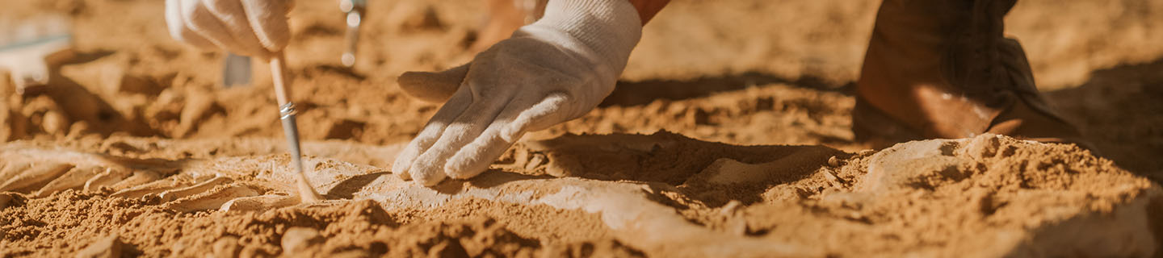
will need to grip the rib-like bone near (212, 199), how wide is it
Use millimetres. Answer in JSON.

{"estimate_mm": 15}

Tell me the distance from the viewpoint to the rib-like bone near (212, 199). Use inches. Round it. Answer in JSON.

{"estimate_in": 30}

